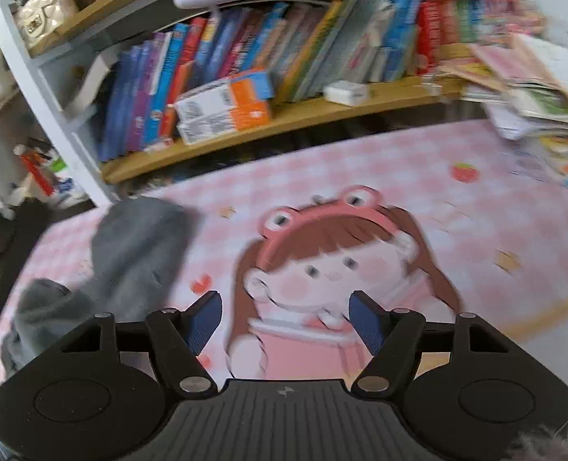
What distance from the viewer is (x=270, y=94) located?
41.5cm

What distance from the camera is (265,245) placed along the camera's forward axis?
0.326 metres

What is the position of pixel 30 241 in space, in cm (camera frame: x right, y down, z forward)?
(-55.2, 2.9, 48.8)

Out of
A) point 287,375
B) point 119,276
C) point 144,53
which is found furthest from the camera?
point 144,53

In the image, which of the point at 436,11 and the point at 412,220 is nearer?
the point at 412,220

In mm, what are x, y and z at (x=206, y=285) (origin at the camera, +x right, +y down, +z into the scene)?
(-82, 58, 309)

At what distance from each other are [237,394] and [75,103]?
54.9cm

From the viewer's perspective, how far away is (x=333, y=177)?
1.234 feet

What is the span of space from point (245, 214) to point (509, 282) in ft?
0.997

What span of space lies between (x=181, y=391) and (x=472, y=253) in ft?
0.914

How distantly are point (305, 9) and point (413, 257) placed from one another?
394 mm

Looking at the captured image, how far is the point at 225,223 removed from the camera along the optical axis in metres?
0.370

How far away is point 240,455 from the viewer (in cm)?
3.8

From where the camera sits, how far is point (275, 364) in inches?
9.11

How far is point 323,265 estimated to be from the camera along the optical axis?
0.947ft

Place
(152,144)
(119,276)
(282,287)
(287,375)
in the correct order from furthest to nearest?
(152,144), (119,276), (282,287), (287,375)

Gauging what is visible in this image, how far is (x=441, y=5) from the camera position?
14.85 inches

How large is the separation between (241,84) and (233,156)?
145 millimetres

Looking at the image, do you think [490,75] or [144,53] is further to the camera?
[144,53]

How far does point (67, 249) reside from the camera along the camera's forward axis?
0.443m

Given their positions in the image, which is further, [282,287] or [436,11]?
[436,11]

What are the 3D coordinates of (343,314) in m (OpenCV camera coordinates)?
(0.050, 0.071, 0.247)

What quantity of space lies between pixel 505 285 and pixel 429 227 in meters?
0.100
